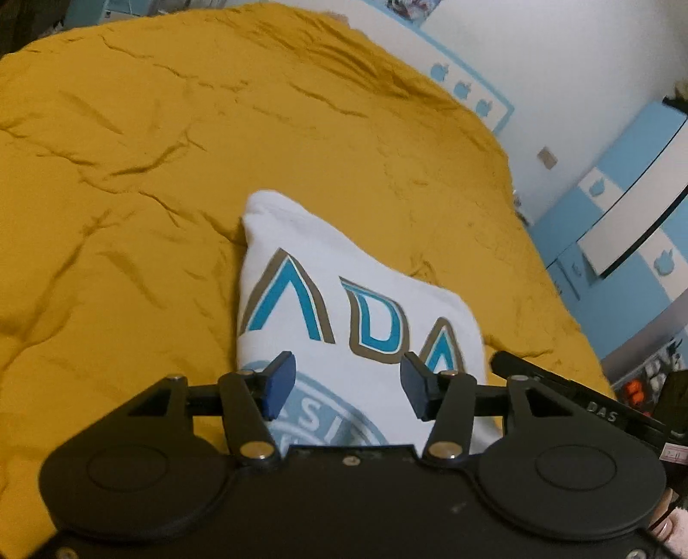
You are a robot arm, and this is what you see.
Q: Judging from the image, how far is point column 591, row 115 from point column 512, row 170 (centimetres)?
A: That's roughly 77 centimetres.
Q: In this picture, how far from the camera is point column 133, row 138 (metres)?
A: It's roughly 0.26 metres from the lens.
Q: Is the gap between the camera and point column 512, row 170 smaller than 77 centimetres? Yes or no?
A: no
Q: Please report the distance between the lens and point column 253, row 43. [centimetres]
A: About 79 centimetres from the camera.
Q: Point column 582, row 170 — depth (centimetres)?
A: 179 centimetres or so.
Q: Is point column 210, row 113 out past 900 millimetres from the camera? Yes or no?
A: no
